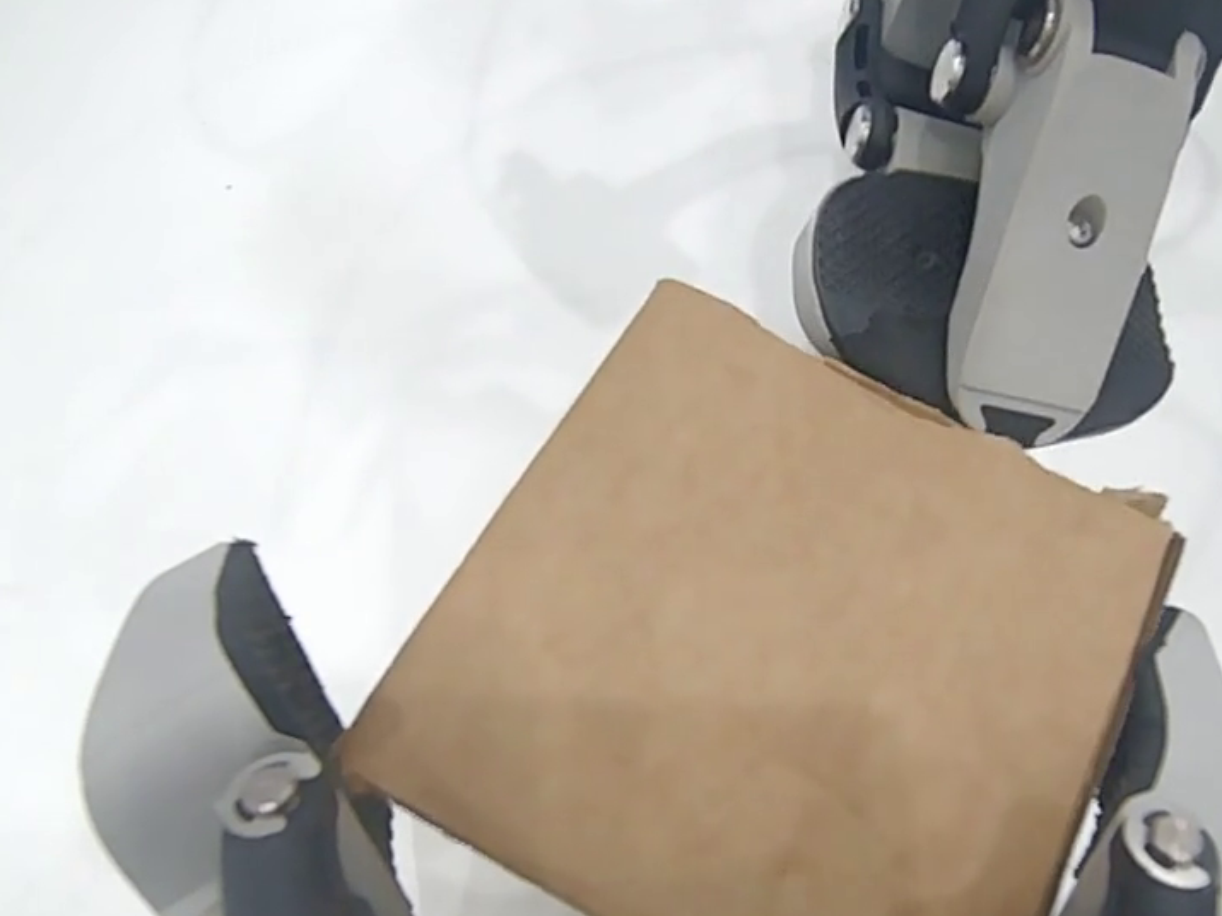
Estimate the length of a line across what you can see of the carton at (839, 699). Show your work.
Physical span ≈ 8.3 cm
Endpoints: (489, 524), (1079, 819)
Span in the image = √((1079 − 489)² + (819 − 524)²) = 660 px
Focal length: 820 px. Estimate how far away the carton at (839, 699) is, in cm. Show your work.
Depth = focal length × physical span / span in the image = 820 × 8.3 / 660 = 10.3 cm
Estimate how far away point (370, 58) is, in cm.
24.9
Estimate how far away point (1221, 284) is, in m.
0.242
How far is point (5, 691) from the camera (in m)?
0.169
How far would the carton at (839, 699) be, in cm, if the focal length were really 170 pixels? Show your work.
Depth = focal length × physical span / span in the image = 170 × 8.3 / 660 = 2.1 cm
